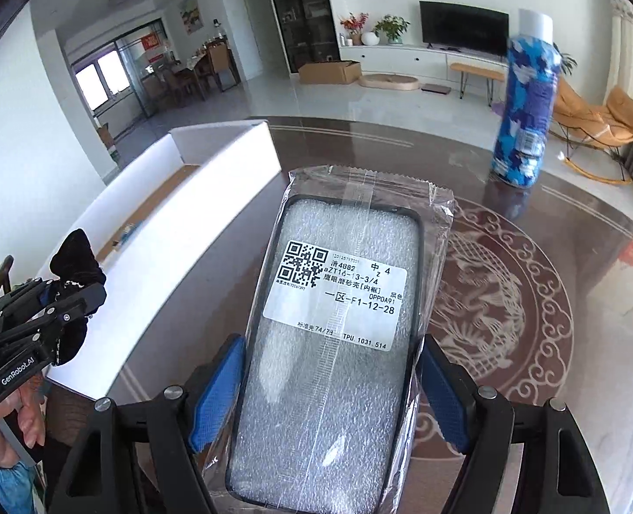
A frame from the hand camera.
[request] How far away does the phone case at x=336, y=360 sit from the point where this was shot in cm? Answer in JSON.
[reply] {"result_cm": 9.4}
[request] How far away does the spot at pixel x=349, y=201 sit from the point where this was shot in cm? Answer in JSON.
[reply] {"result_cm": 11.9}
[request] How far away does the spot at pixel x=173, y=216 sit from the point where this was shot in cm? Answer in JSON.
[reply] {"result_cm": 29.9}
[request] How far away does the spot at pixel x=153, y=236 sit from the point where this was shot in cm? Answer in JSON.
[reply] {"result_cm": 28.1}
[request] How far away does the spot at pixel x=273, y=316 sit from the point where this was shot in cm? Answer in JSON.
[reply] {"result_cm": 10.3}
